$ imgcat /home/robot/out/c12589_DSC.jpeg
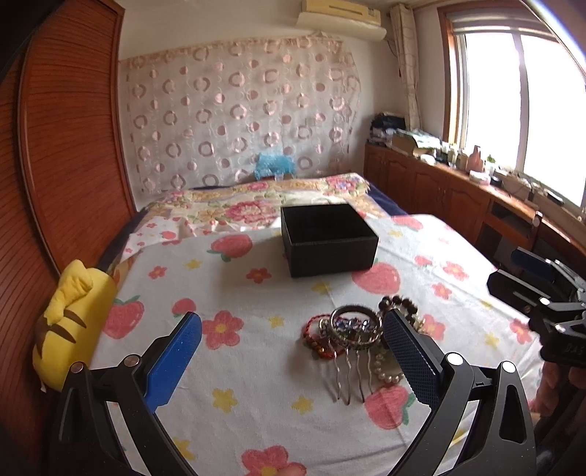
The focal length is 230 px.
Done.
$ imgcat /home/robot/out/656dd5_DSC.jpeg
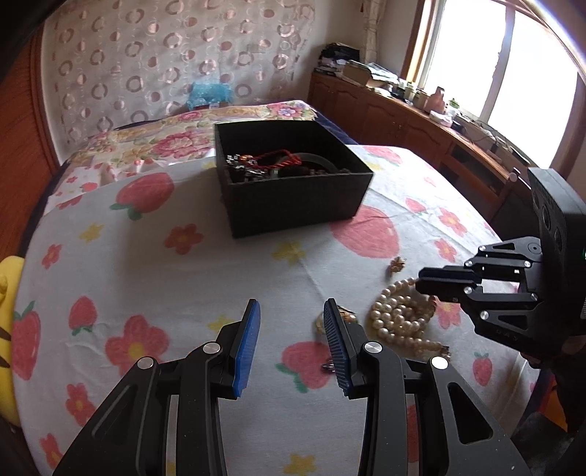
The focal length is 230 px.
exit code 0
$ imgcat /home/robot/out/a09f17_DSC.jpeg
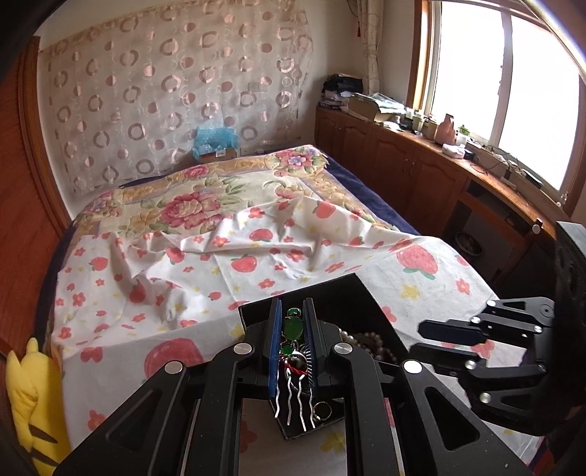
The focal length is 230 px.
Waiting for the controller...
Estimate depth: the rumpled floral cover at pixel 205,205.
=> 906 mm
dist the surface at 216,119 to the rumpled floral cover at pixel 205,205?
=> 1136 mm
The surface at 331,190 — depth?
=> 1026 mm
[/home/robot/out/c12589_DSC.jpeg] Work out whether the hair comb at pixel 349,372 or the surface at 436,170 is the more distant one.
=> the surface at 436,170
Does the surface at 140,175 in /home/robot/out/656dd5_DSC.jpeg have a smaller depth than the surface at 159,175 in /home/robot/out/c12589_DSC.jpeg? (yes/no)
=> yes
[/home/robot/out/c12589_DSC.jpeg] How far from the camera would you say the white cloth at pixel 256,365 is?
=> 208 mm
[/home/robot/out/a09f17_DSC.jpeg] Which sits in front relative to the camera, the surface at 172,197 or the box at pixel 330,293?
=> the box at pixel 330,293
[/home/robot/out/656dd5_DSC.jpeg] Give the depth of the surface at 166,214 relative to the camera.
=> 195 mm
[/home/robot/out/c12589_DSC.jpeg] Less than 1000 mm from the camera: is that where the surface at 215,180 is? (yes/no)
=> no
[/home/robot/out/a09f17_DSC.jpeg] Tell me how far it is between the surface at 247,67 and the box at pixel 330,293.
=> 1904 mm
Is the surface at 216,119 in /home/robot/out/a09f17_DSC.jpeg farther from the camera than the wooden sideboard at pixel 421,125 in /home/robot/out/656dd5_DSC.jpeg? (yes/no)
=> yes
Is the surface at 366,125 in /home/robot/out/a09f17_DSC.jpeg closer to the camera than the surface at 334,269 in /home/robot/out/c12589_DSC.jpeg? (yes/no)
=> no
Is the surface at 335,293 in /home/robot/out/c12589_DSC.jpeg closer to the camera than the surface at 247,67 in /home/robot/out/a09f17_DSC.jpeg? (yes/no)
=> yes
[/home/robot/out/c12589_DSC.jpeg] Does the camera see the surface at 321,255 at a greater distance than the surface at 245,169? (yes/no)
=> no
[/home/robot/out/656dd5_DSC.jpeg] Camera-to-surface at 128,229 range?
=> 177 mm
